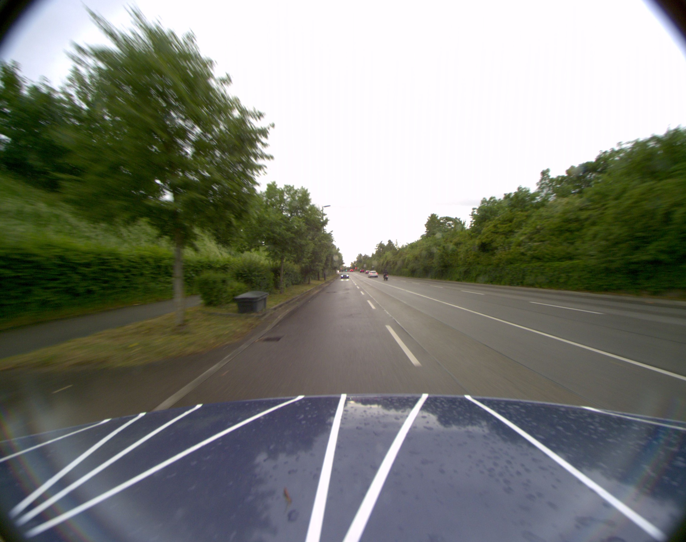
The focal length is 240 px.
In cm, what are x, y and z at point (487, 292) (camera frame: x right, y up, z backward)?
(933, -118, -1569)

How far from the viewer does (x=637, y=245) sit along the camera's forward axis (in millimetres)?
9269

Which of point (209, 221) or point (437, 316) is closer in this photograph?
point (209, 221)

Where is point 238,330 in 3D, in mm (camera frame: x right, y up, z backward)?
(-2886, -1535, -6539)

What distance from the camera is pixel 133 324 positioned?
6354mm

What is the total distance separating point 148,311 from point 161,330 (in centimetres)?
307

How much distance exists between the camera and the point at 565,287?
12.5 metres

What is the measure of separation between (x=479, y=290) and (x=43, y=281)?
20590mm

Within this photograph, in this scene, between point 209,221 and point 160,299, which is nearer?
point 209,221

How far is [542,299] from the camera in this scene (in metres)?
11.4

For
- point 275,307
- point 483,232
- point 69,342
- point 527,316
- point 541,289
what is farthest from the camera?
point 483,232

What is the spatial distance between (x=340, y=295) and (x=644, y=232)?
14.1 metres

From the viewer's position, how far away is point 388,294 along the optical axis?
661 inches

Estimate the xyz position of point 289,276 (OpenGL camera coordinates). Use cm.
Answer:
(-402, -21, -1768)

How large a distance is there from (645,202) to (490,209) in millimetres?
15379

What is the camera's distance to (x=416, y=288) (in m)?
21.1

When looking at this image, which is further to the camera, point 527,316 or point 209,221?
point 527,316

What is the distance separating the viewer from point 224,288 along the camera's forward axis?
8375 mm

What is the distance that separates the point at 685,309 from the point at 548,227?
8070 millimetres

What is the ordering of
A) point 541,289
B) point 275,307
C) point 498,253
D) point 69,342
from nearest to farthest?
point 69,342, point 275,307, point 541,289, point 498,253

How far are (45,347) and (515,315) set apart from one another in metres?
12.0

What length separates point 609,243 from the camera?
34.0 ft

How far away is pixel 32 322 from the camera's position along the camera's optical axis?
5887mm
